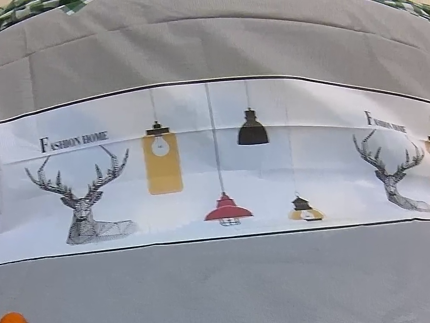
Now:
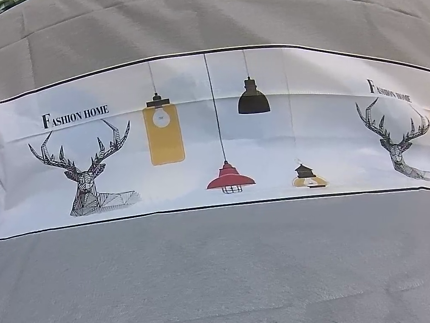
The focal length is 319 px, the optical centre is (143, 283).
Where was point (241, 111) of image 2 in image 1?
[240, 142]
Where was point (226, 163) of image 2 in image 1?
[224, 194]
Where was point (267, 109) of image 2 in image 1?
[266, 140]
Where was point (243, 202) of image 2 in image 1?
[241, 235]
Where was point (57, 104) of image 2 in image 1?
[55, 128]
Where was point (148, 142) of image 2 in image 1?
[147, 171]
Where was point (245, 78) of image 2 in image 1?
[246, 109]
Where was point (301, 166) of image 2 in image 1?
[298, 198]
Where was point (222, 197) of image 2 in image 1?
[220, 230]
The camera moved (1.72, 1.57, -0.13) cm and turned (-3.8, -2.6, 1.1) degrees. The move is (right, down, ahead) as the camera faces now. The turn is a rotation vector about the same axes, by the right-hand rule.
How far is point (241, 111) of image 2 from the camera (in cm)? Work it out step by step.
Same point in image 1: (240, 142)
Lens distortion: too large to triangulate
Depth ≈ 48.1 cm
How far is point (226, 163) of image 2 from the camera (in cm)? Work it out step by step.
Same point in image 1: (224, 194)
Lens distortion: too large to triangulate
Depth ≈ 51.3 cm
